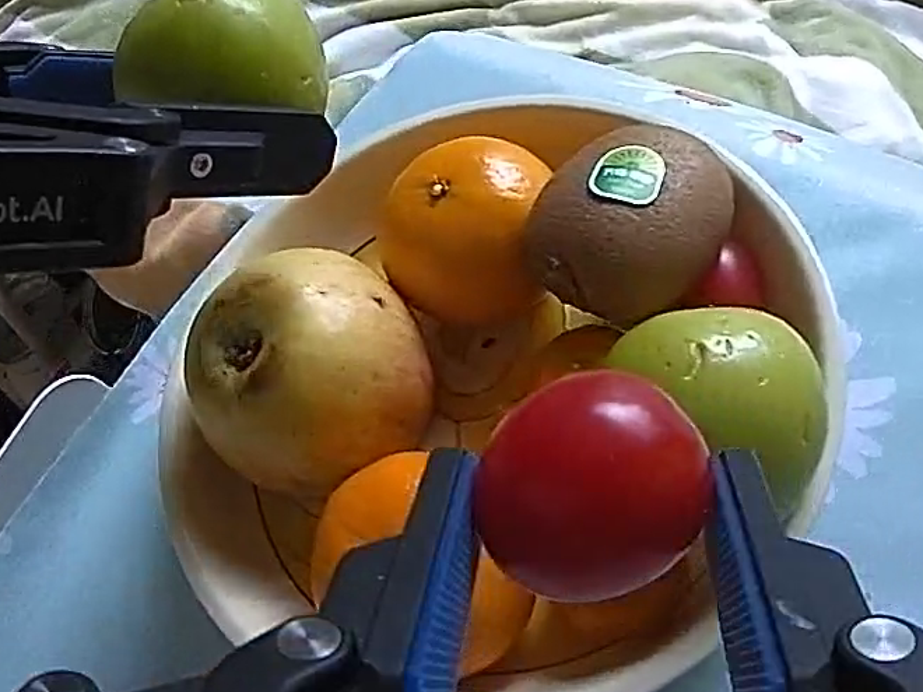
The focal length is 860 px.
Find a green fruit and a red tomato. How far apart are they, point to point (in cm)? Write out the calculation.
Green fruit: pixel (221, 35), depth: about 16.8 cm
Red tomato: pixel (595, 483), depth: about 10.8 cm
Gap across the image: about 11.0 cm
Depth gap = 16.8 - 10.8 = 6.0 cm
Total distance = sqrt(gap across the image^2 + depth gap^2) = sqrt(11.0^2 + 6.0^2) = 12.5 cm
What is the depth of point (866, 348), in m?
0.253
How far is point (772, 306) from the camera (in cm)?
23.8
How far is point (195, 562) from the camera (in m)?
0.210
